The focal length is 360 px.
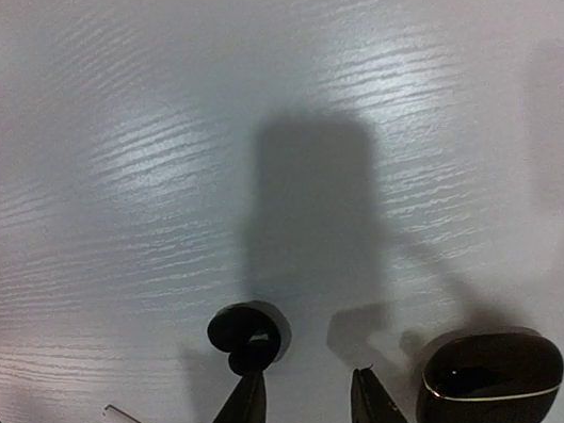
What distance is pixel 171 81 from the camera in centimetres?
11.2

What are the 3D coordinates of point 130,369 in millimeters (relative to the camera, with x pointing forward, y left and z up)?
(144, 68, -71)

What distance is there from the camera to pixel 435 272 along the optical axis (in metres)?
0.11

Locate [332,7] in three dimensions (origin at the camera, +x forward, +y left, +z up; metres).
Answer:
(0.097, -0.015, 0.061)

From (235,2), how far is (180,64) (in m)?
0.03

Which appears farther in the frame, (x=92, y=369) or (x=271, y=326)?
(x=92, y=369)

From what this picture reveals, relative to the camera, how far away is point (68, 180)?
12.8 cm

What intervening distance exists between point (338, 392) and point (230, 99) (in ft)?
0.37

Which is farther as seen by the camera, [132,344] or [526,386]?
[132,344]

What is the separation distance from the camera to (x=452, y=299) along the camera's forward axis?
110 mm

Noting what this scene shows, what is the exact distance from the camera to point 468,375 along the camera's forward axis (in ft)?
0.31

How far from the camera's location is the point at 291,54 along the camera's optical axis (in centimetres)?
10.3

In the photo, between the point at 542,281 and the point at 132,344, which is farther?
the point at 132,344

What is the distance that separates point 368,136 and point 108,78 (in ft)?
0.31

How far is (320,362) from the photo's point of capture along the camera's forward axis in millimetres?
124

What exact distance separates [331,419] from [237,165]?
10.5 cm

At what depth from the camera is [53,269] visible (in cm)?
14.0
